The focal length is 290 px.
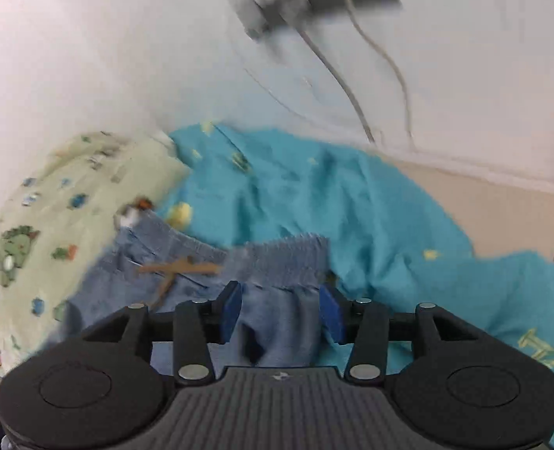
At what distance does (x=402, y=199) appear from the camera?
0.217 meters

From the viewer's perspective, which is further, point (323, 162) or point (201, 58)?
point (201, 58)

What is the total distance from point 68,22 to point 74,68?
8.42 inches

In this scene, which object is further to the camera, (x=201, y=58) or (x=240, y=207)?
(x=201, y=58)

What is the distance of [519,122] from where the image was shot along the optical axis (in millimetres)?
198

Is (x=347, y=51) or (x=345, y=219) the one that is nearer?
(x=345, y=219)

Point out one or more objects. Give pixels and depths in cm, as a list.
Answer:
- turquoise sheet (359, 205): 22.6 cm
- pale green pillow (58, 212): 55.6 cm

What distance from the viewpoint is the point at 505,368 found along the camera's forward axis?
0.046 meters

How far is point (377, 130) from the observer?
0.348 meters

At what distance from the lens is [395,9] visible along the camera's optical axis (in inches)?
7.84

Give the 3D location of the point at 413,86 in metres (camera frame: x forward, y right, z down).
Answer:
(0.261, 0.145, -0.146)

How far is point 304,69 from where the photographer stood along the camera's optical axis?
345 millimetres

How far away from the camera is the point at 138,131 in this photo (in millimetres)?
1066

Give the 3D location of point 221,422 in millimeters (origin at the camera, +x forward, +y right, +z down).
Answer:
(43, -10, 36)

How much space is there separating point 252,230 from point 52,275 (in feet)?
1.597

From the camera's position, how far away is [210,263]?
285 millimetres

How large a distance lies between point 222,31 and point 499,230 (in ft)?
1.473

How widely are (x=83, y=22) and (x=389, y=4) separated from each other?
1.021 meters
